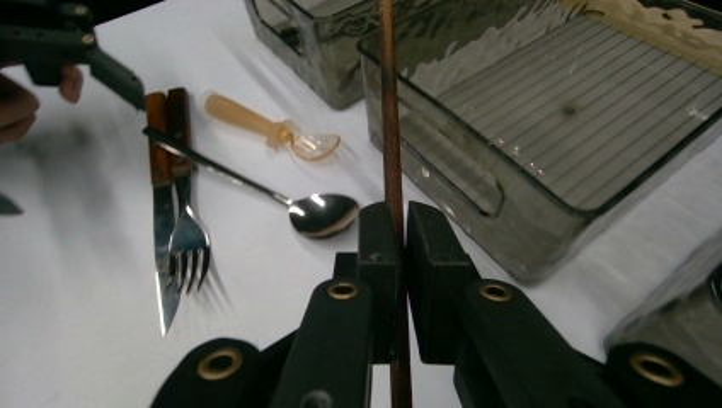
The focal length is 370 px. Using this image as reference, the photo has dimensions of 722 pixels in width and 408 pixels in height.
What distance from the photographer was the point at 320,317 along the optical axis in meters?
0.061

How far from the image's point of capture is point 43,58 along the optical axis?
0.731ft

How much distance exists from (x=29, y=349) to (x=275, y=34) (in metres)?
0.271

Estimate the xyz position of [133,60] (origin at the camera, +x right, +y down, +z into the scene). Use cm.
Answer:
(-22.3, -14.1, 36.1)

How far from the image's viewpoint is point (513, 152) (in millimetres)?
251

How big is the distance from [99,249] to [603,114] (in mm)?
357

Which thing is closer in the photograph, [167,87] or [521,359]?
[521,359]

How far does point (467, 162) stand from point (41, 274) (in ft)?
0.884

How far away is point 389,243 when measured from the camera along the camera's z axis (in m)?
0.080

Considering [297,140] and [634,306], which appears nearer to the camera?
[634,306]

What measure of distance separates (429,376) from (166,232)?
0.599 feet

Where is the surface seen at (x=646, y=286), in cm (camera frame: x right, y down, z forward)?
(15.0, 4.4, 19.3)

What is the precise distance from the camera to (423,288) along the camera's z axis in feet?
0.249

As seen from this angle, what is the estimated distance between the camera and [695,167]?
0.755ft

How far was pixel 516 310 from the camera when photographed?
2.47 inches

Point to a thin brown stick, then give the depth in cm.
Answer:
(390, 109), 11.0 cm

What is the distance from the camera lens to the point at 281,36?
11.97 inches

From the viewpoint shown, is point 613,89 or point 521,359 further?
point 613,89
